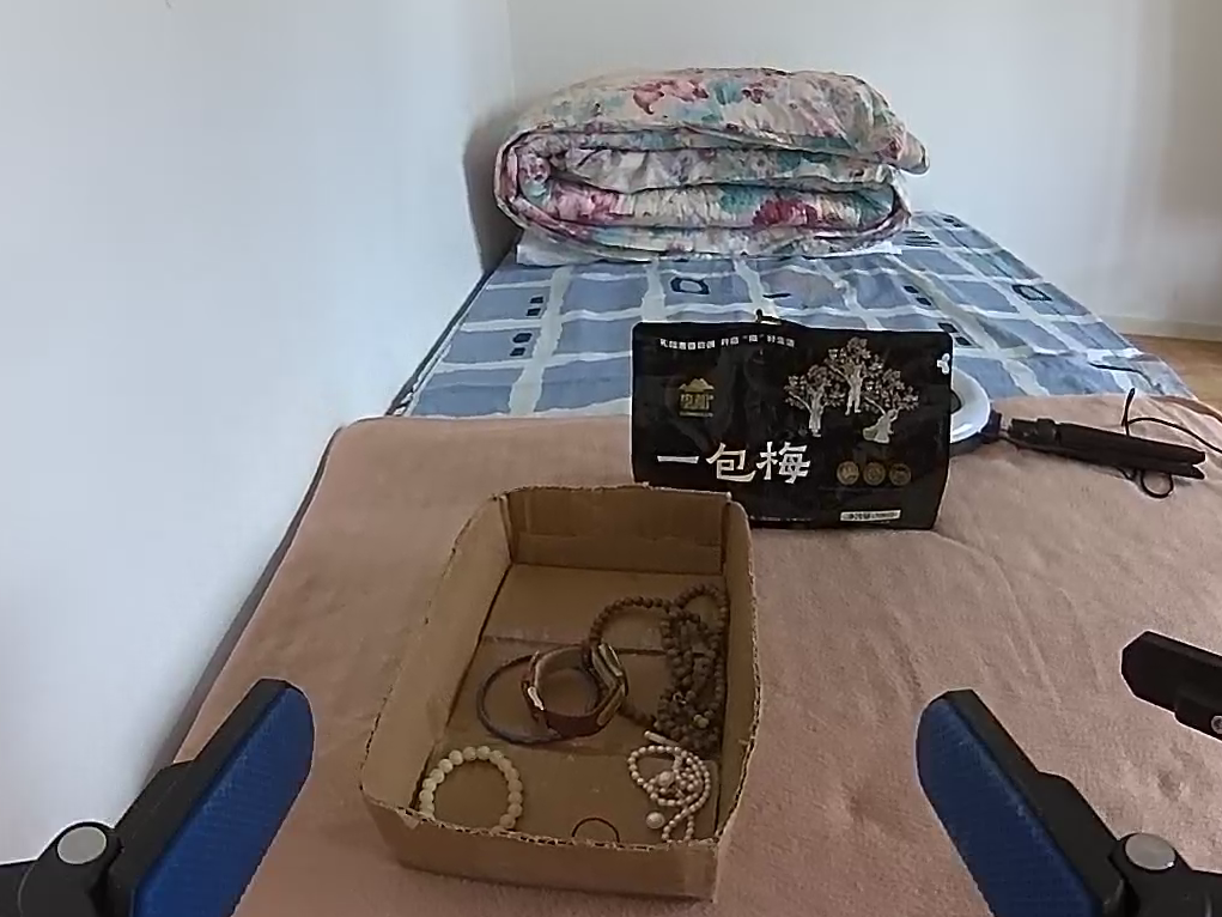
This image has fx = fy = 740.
Prompt: How far does the camera sit from the folded floral quilt @ [701, 164]?
Response: approximately 1155 mm

Prompt: How far does the camera sit from the black snack bag @ [791, 442]?
Response: approximately 525 mm

Prompt: Now find how far the folded floral quilt @ [701, 164] is from the black snack bag @ [791, 442].
Response: approximately 806 mm

Prompt: Give your best guess for how wide the black snack bag @ [791, 442] is.
Response: approximately 150 mm

Prompt: In this picture, how far from the camera is the brown watch @ [572, 687]?
Response: approximately 420 mm

